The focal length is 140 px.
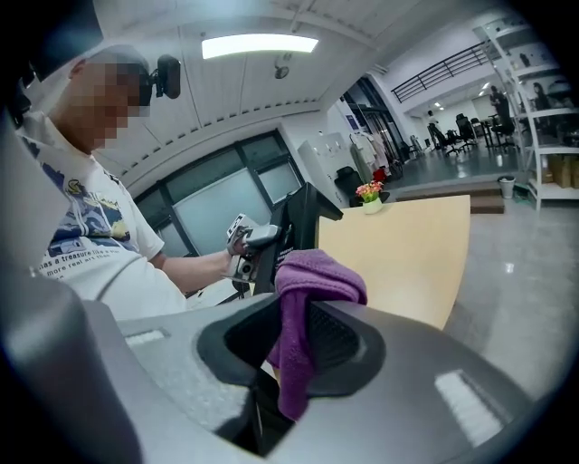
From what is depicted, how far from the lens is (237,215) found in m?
2.41

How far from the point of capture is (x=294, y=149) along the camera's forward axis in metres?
2.46

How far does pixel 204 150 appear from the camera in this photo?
1.98 m

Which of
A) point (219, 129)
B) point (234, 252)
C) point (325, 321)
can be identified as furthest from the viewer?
point (219, 129)

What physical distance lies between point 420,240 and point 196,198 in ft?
9.42

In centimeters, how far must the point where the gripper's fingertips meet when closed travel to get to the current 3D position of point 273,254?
11.0

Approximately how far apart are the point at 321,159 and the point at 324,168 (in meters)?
0.17

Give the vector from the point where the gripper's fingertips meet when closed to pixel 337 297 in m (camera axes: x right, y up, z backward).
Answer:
(0.039, 0.004, 0.015)

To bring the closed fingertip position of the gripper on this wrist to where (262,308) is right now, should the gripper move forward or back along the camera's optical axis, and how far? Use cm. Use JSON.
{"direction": "back", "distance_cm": 2.9}

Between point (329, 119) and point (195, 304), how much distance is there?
475.6 cm

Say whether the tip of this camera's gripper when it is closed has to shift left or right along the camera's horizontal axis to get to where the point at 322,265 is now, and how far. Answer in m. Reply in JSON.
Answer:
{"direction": "right", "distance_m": 0.029}

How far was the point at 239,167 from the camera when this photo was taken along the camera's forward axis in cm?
241.9

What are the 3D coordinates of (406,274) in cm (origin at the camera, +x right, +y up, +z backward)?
(31.9, -12.5, -31.3)

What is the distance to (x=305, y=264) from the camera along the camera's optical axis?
0.10 m

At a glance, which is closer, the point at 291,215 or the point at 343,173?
the point at 291,215

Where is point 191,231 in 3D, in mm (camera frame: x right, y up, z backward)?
(-1811, -29, -2108)

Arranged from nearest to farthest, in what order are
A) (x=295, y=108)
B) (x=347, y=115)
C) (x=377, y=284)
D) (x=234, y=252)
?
(x=234, y=252), (x=377, y=284), (x=295, y=108), (x=347, y=115)

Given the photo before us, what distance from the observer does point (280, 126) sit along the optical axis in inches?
94.40

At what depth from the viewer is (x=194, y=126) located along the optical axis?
1.56m

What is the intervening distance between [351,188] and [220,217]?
7.758 feet

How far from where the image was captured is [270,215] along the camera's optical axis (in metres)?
2.64

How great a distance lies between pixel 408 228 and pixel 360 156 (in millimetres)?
2974

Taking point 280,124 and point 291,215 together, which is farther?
point 280,124

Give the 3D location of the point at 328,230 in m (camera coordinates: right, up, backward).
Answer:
(0.241, -0.005, -0.918)

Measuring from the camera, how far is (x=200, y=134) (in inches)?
67.62

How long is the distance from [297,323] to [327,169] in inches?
97.49

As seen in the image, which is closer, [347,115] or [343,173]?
[343,173]
